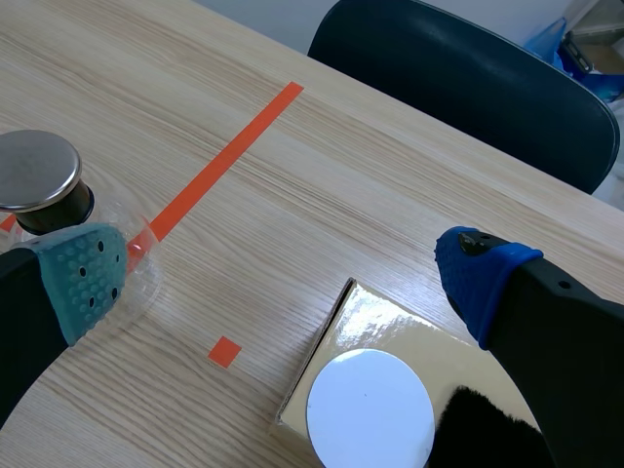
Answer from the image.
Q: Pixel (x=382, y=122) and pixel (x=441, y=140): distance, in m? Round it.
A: About 0.08 m, straight-line.
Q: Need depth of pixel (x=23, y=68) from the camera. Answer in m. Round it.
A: About 0.42 m from the camera.
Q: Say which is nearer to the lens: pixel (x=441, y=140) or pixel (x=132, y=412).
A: Pixel (x=132, y=412), by the look of it.
